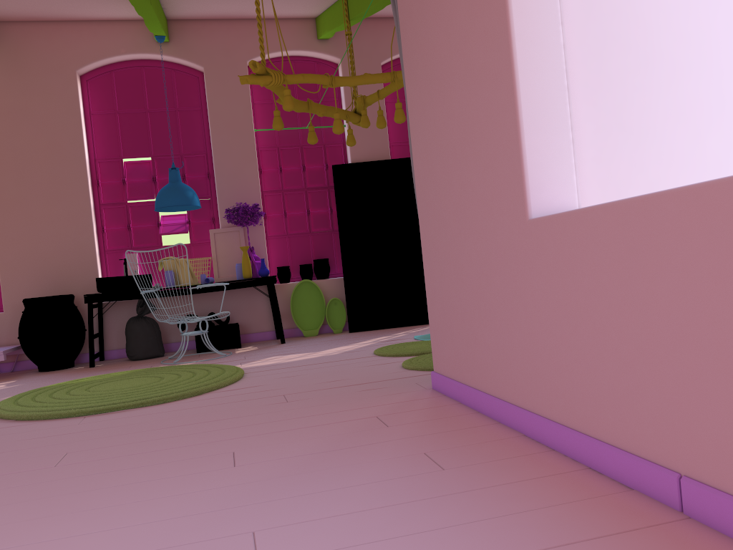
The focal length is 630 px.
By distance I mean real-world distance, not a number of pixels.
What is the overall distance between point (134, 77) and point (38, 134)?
137 centimetres

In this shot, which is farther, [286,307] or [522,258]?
[286,307]

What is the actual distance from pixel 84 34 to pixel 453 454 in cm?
735

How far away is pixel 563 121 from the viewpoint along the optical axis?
8.56 feet

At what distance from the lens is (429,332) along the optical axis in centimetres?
718

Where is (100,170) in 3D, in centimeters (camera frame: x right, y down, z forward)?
(-333, -140, 794)

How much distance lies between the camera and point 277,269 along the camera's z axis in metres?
8.30

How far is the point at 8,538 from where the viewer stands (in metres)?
2.16

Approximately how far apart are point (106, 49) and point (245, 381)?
5058mm

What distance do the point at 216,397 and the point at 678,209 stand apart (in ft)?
11.3

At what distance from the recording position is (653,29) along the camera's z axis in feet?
9.16

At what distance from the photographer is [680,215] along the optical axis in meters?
1.73

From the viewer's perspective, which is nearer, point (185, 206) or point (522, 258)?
point (522, 258)

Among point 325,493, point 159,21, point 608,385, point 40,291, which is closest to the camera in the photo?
point 608,385

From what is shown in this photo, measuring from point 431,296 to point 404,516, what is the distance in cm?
198

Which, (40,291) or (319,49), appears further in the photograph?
(319,49)

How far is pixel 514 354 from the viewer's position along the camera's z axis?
9.26 feet

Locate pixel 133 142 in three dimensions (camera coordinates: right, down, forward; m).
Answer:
(-2.95, -1.77, 8.04)

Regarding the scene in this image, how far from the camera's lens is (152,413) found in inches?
161

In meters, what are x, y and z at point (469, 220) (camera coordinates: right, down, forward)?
(0.51, -0.31, 3.15)

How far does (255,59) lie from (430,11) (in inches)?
210

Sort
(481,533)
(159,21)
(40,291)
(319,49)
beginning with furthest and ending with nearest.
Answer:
(319,49), (40,291), (159,21), (481,533)

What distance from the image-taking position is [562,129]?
2.61 metres
